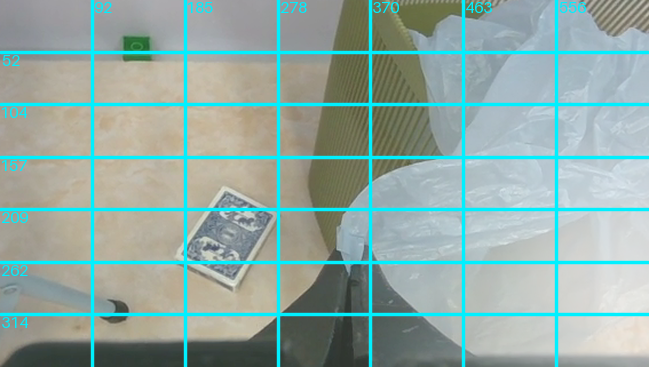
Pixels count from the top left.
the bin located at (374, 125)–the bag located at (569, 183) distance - 176 mm.
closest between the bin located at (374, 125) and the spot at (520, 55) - The spot at (520, 55).
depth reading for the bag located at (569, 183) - 167 mm.
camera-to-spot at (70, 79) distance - 565 mm.
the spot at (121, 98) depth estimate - 565 mm.
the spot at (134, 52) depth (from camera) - 600 mm.
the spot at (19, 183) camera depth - 491 mm.
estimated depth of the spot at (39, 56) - 587 mm.
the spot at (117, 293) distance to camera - 455 mm.
